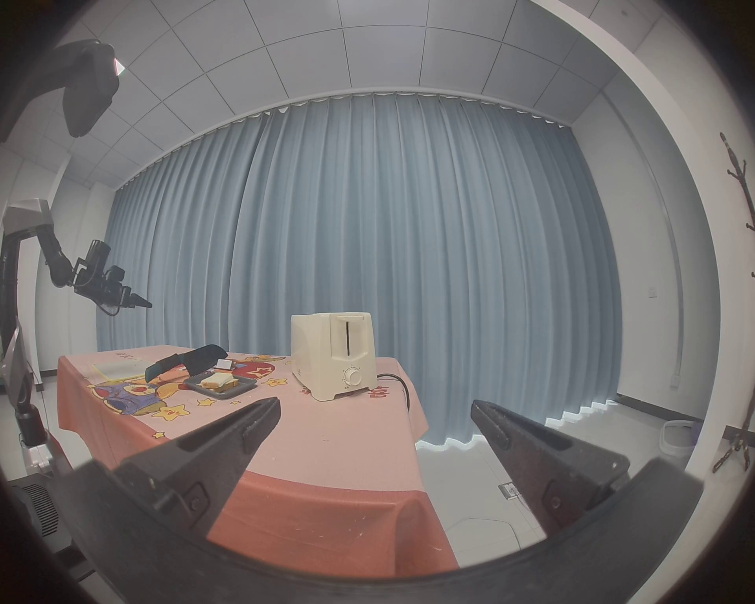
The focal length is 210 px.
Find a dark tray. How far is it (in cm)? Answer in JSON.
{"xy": [245, 382], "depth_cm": 40.1}
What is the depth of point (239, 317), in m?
1.270
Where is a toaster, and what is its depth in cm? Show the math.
Position in the image: (331, 345)
Opposite edges: (330, 313), (336, 394)
Size in pixels = √((336 - 330)² + (394 - 313)²) = 81 px
Real size ≈ 15.2 cm
Depth = focal length × real size / size in pixels = 210 × 15.2 / 81 = 39.4 cm
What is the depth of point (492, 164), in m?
1.278
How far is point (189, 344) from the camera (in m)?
1.295
